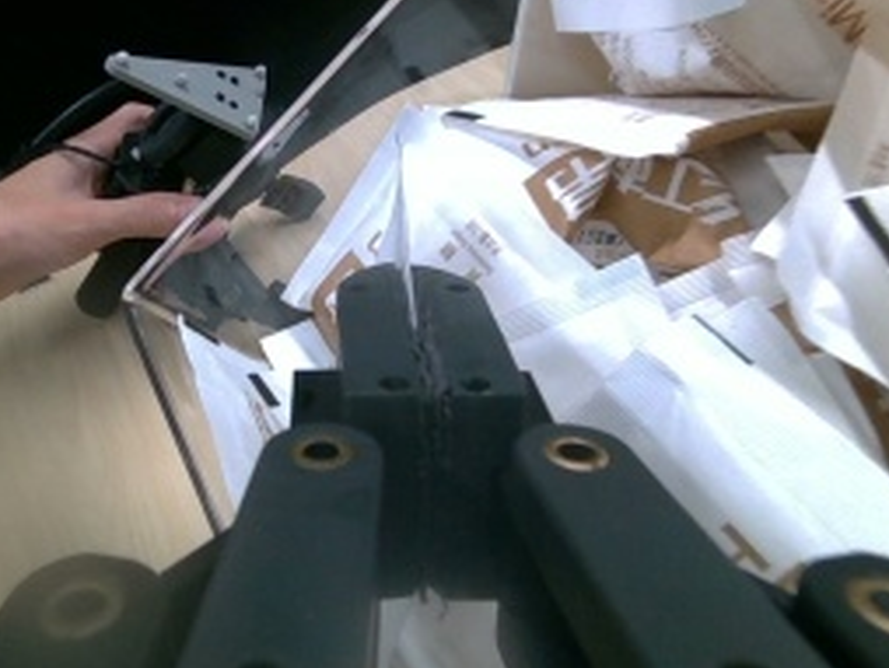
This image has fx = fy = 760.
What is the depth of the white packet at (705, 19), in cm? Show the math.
Actual span ≈ 4.8 cm
Endpoints: (553, 14), (823, 24)
Span in pixels = √((823 − 553)² + (24 − 14)²) = 270 px
Distance from the camera = focal length × actual span / span in pixels = 760 × 4.8 / 270 = 13.5 cm
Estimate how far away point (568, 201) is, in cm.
12.9
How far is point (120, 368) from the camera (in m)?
0.416
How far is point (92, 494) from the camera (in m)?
0.362
